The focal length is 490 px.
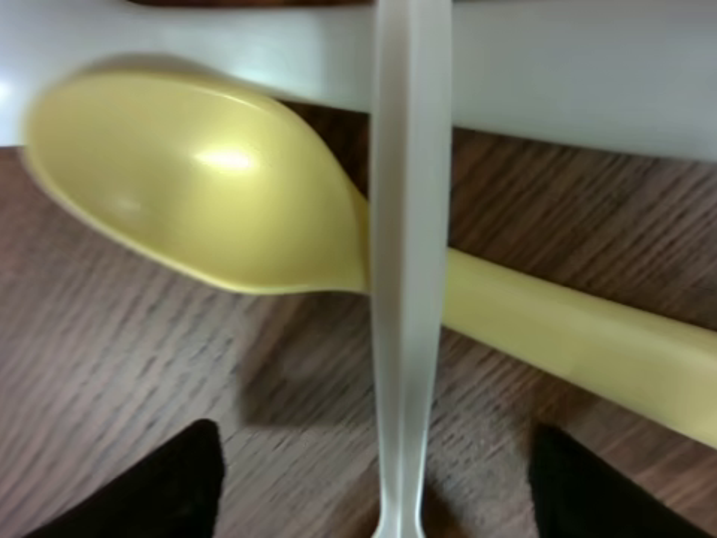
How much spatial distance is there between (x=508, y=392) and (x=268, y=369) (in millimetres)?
49

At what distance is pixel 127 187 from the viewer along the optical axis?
0.081 metres

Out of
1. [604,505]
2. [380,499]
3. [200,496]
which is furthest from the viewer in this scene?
[380,499]

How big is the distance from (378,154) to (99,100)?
45mm

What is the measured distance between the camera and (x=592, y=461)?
0.242 ft

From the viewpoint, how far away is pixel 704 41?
68 mm

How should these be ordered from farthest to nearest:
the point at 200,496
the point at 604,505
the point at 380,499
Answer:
the point at 380,499
the point at 200,496
the point at 604,505

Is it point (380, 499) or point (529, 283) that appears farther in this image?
point (380, 499)

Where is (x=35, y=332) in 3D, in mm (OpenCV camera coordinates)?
(-69, 14, 105)

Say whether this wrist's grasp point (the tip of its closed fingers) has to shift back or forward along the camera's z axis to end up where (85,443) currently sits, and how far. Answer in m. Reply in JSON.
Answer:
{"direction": "forward", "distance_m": 0.018}

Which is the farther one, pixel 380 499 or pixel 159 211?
pixel 380 499

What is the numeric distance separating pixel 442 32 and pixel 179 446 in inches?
3.03

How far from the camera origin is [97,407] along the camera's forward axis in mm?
109

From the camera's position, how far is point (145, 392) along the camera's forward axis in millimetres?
106

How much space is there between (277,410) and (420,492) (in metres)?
0.034

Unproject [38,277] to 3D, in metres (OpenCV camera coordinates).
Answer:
(-0.066, 0.002, 0.101)

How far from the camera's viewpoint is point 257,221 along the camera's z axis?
8.1cm

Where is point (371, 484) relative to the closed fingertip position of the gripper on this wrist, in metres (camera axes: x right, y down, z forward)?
(0.000, 0.013, 0.011)

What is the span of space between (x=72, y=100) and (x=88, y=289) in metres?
0.039

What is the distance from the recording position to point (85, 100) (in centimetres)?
7.8

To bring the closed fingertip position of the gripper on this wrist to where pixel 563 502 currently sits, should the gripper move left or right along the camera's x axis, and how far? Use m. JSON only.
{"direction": "right", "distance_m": 0.030}

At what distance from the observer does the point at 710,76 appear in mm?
69

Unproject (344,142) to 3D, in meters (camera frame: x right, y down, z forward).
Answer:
(-0.002, -0.022, 0.084)

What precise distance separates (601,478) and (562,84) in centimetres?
5.9

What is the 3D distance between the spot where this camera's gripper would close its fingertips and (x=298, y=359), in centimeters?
2.3

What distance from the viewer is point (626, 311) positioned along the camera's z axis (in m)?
0.081

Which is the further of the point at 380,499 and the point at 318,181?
the point at 380,499
